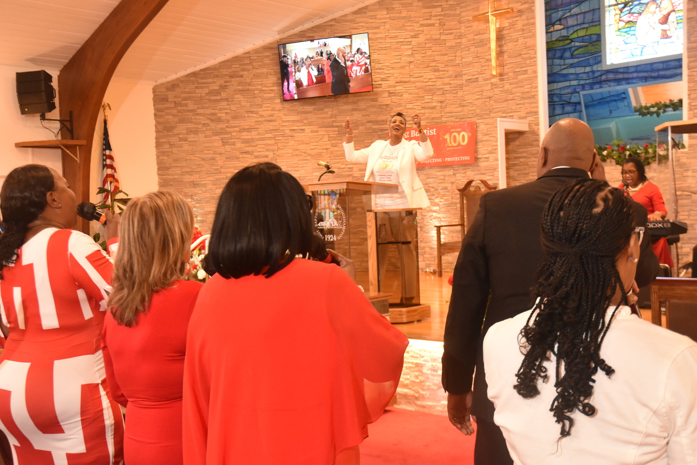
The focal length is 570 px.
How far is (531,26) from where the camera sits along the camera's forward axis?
934 centimetres

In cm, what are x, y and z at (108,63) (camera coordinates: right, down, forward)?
(-341, -240, 812)

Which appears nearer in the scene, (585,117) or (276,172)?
(276,172)

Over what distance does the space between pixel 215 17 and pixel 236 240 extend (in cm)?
891

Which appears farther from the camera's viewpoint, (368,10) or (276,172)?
(368,10)

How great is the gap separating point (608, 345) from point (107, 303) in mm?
1375

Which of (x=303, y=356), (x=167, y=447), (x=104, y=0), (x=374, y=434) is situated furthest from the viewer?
(x=104, y=0)

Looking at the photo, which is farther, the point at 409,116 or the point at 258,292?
the point at 409,116

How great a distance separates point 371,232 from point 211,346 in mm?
4072

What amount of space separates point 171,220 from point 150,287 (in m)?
0.21

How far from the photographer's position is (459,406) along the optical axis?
182cm

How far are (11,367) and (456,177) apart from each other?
8693 millimetres

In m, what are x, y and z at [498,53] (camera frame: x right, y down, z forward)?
(2.51, -3.00, 9.59)

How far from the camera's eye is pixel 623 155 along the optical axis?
8.87 metres

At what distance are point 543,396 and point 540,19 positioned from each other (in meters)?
9.60

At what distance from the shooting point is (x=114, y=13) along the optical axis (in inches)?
313

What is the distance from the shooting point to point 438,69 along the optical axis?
10000 millimetres

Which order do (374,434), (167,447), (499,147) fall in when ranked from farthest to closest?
(499,147)
(374,434)
(167,447)

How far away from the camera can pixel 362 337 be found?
1.35 m

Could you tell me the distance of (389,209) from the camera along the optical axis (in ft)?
18.1

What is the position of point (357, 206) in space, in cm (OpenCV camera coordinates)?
(8, -23, 506)

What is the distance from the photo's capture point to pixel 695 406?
0.88 meters

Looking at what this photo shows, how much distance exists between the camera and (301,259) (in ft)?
4.38
